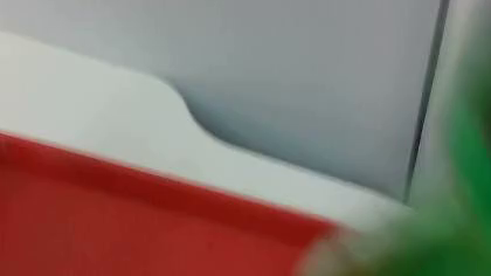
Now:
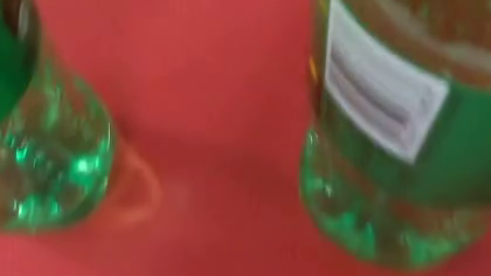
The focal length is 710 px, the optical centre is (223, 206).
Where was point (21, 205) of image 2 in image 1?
out of view
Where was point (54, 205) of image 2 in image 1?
out of view
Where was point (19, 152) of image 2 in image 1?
out of view
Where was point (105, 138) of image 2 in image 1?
out of view
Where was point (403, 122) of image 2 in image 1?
out of view
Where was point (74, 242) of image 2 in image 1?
out of view
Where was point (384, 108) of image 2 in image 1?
out of view
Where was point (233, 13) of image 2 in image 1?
out of view
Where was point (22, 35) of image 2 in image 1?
out of view
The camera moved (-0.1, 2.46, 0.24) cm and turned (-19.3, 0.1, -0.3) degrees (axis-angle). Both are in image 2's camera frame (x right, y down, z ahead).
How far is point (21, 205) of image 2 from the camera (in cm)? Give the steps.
Match in image 1: out of view, so can't triangulate
Depth by eye ≈ 21.7 cm
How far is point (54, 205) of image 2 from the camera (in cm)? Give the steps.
Match in image 1: out of view, so can't triangulate
Depth by eye ≈ 22.6 cm
